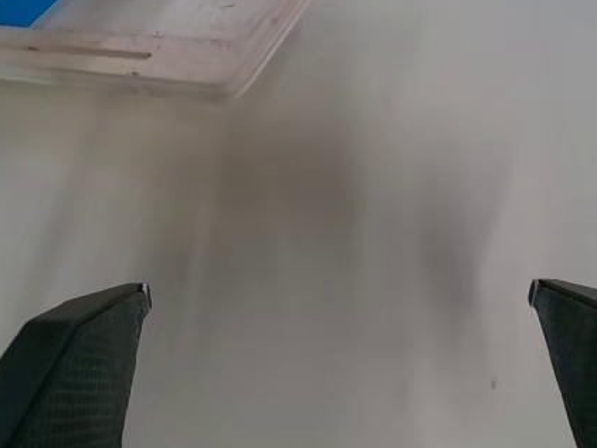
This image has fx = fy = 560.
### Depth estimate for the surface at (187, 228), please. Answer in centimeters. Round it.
Roughly 18 centimeters.

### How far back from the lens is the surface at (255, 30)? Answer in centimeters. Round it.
Its depth is about 20 centimeters.

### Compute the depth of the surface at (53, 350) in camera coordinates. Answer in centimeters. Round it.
Approximately 7 centimeters.

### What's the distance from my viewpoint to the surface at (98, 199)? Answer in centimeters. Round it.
Roughly 19 centimeters.

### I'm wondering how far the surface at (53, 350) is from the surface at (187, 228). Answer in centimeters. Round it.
I get 11 centimeters.

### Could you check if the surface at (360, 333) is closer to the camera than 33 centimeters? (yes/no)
yes

